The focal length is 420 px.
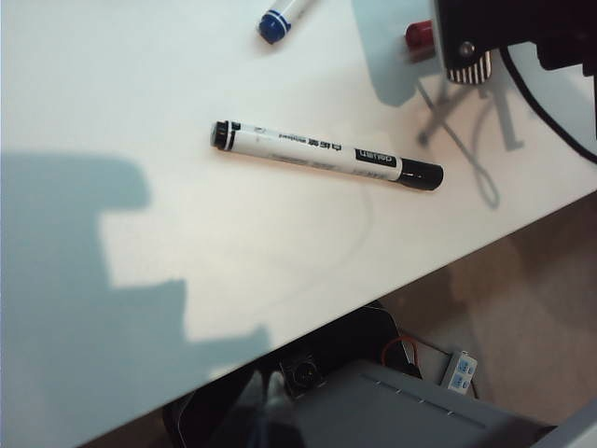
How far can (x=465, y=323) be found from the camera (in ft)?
4.19

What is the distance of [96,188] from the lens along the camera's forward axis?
21.1 cm

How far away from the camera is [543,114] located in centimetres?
31.9

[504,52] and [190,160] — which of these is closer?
[190,160]

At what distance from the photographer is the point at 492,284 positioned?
1316mm

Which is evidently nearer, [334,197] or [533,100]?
[334,197]

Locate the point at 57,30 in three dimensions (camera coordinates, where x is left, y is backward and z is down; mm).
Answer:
(121, -205, -94)

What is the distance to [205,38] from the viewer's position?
0.757 ft

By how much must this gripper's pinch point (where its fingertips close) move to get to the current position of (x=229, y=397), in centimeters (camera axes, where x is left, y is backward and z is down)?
(15.2, -80.2, 32.5)

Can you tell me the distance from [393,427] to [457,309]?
0.70 m

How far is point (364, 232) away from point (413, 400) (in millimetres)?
544

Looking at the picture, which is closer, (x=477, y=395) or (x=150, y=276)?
(x=150, y=276)

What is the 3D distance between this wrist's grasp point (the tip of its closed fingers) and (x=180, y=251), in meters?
0.14

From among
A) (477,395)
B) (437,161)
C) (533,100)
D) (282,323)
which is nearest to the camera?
(282,323)

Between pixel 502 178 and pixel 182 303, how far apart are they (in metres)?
0.23

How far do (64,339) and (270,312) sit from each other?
0.10 m

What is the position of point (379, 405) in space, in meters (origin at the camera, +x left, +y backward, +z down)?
(-0.125, -0.732, 0.310)

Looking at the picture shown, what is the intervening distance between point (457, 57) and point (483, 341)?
1272mm

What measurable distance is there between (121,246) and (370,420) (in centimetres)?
59.7

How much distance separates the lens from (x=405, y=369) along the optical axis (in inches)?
40.42

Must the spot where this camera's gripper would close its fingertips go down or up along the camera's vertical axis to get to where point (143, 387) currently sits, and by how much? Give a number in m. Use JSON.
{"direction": "down", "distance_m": 0.045}

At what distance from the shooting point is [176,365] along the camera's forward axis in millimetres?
224

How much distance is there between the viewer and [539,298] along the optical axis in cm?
138.7

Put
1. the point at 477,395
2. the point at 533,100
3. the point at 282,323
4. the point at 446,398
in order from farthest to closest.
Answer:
the point at 477,395 > the point at 446,398 > the point at 533,100 > the point at 282,323

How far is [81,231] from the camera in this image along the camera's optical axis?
0.684 ft

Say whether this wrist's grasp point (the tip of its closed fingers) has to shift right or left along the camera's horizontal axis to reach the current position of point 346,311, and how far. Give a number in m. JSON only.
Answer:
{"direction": "right", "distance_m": 0.034}

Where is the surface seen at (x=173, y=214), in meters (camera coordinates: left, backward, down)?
(0.070, -0.224, -0.006)
